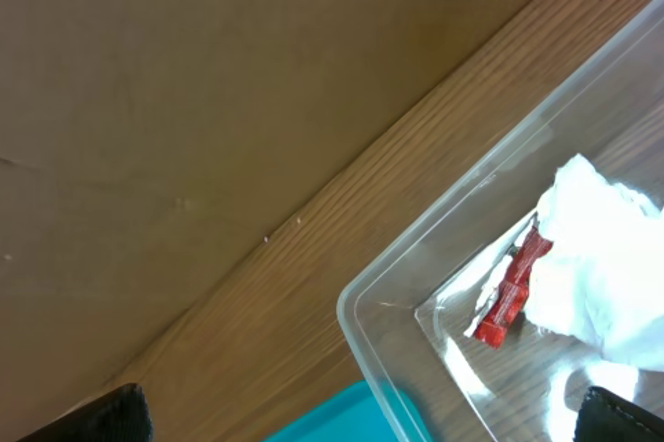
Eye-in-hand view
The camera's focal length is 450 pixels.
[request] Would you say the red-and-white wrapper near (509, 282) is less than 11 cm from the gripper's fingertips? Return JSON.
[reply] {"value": false}
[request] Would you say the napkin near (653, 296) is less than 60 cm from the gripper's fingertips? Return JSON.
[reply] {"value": true}
